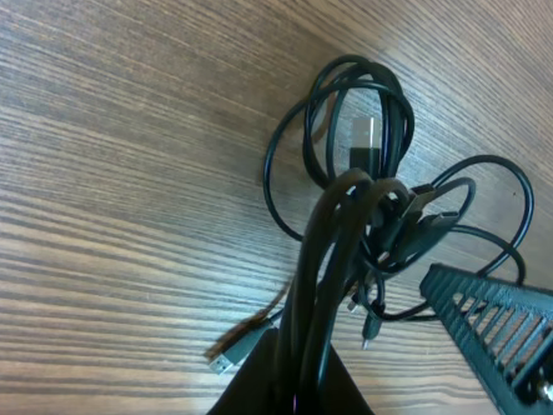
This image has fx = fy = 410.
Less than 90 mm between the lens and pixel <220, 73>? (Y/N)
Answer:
N
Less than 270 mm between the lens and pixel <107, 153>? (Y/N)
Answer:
Y
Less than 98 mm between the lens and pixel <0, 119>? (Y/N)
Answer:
N
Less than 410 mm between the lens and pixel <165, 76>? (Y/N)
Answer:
Y
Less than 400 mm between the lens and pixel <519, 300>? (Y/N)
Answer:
Y
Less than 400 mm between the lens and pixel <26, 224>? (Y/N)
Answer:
Y
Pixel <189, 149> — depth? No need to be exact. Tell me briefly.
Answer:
Approximately 197 mm.
